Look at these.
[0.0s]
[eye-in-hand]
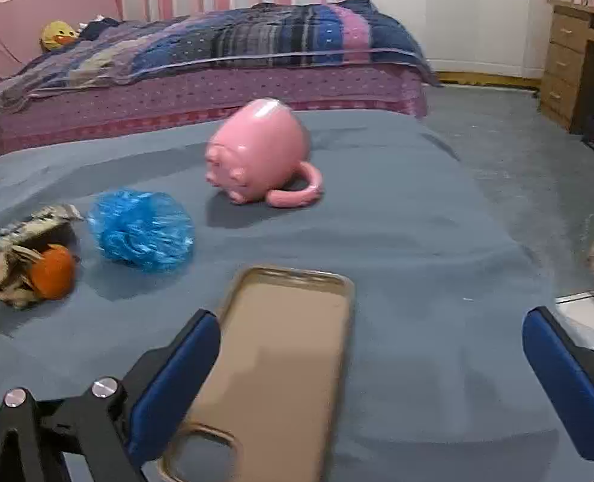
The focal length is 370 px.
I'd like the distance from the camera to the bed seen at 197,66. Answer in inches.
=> 42
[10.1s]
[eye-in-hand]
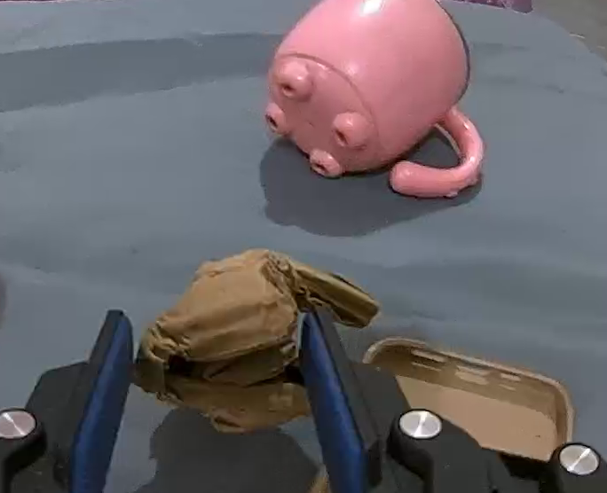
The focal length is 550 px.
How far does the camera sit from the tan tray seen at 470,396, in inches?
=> 7
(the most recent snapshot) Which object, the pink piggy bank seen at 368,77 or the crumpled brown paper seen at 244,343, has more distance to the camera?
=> pink piggy bank
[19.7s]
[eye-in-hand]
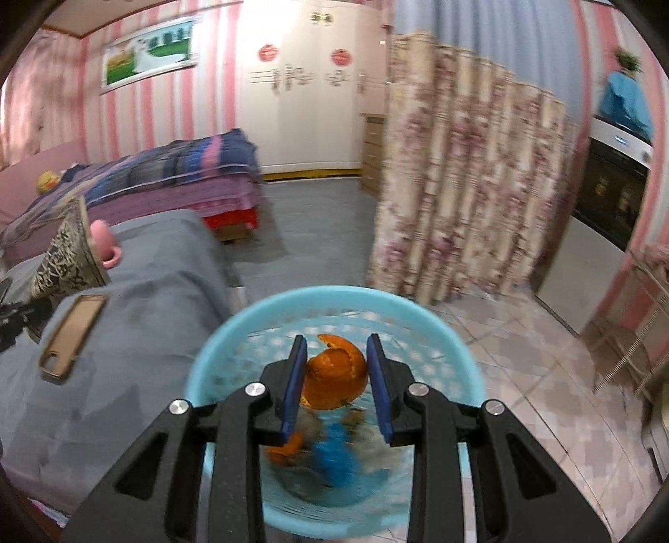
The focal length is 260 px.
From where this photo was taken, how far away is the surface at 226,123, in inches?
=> 98
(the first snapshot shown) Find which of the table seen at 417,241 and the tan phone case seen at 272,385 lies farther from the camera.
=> table
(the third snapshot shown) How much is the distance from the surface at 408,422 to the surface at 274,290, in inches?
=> 42
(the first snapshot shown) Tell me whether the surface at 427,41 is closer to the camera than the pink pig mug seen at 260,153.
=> No
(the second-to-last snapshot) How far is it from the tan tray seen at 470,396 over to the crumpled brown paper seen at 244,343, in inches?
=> 3
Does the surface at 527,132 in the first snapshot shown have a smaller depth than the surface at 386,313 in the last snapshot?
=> No
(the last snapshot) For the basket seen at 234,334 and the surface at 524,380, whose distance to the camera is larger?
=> surface at 524,380
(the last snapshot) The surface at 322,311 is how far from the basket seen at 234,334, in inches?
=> 4
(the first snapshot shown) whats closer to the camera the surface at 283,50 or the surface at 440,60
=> surface at 283,50
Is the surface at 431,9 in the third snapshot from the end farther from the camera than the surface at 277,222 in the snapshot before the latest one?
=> Yes
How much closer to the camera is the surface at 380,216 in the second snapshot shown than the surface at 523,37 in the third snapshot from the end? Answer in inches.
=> 69
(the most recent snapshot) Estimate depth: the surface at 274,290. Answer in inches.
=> 43
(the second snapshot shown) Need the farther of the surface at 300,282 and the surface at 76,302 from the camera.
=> surface at 76,302
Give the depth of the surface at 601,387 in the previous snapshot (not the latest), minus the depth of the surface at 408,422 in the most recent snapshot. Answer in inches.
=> 4
